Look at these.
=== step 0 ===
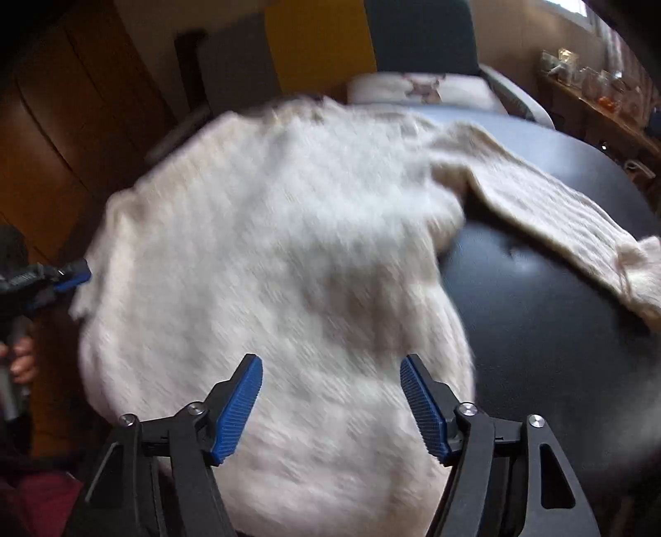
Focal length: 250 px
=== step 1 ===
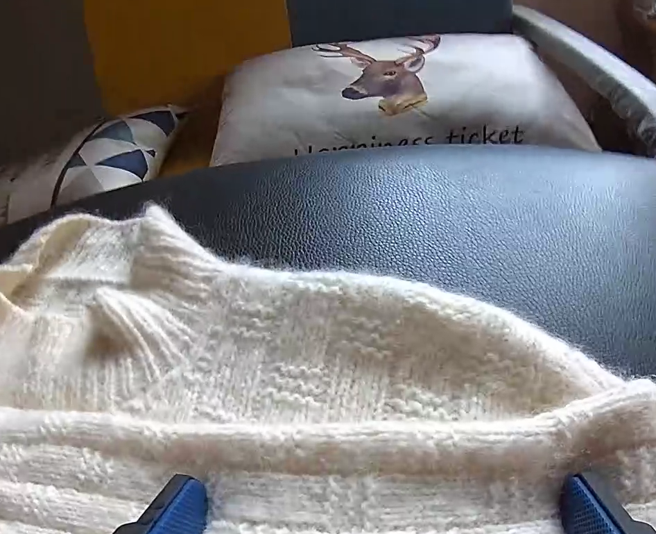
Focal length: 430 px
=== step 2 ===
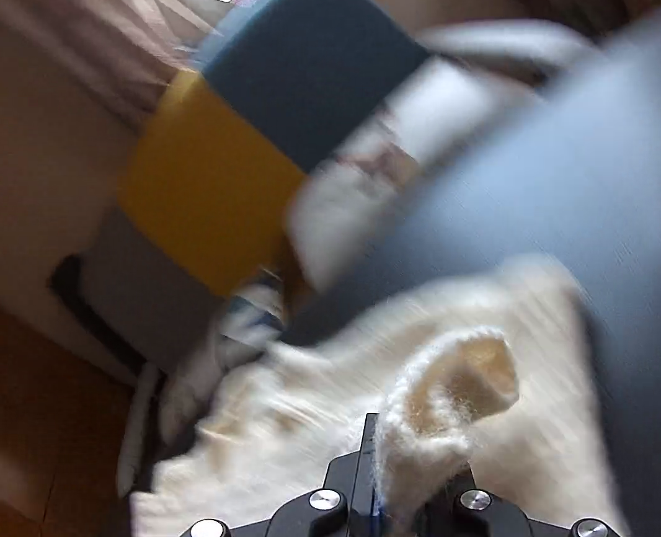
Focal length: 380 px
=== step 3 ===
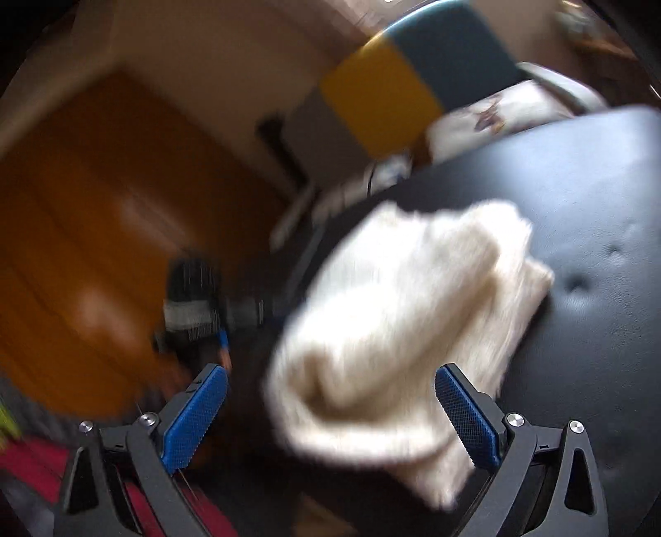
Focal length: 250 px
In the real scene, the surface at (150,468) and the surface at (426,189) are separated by 50.9 centimeters, point to point.
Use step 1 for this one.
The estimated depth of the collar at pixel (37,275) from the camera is 19.7 centimeters.
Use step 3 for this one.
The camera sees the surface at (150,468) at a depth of 4.1 centimeters.
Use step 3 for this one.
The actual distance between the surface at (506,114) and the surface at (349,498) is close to 93.4 centimeters.
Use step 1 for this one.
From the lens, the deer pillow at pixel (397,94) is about 50.9 centimeters away.
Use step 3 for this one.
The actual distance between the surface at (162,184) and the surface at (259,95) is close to 79.5 centimeters.
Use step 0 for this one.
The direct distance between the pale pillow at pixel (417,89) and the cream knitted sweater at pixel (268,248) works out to 69.6 centimeters.
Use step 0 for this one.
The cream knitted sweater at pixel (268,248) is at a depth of 21.5 centimeters.
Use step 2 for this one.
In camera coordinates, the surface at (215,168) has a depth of 84.3 centimeters.
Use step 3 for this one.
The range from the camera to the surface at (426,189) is 43.0 centimeters.
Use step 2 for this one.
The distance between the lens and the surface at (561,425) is 12.2 centimeters.
